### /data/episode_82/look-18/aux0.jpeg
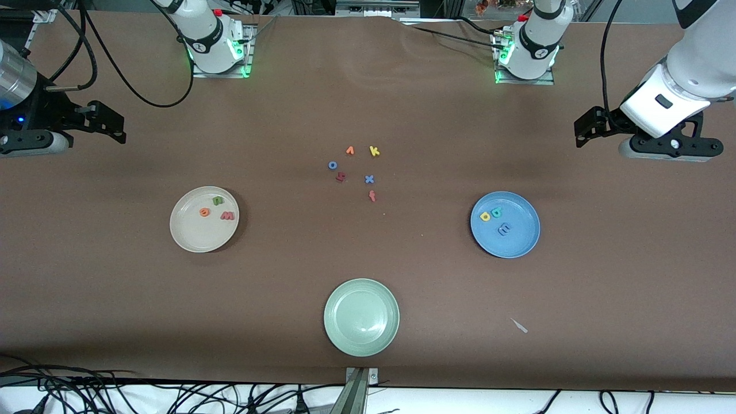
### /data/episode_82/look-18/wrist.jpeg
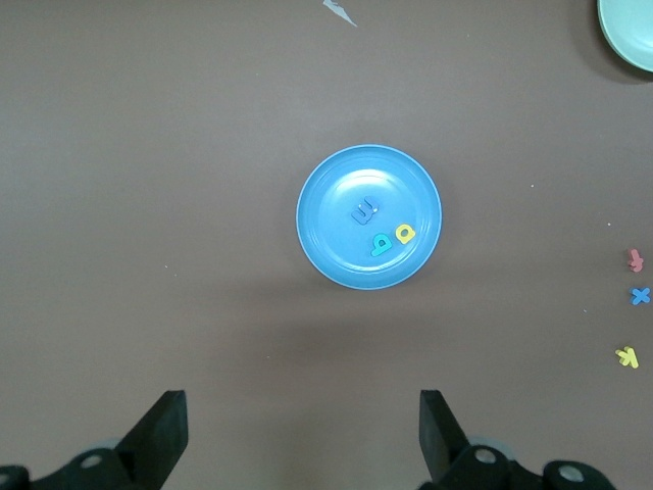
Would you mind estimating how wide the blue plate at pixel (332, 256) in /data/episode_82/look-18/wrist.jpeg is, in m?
0.199
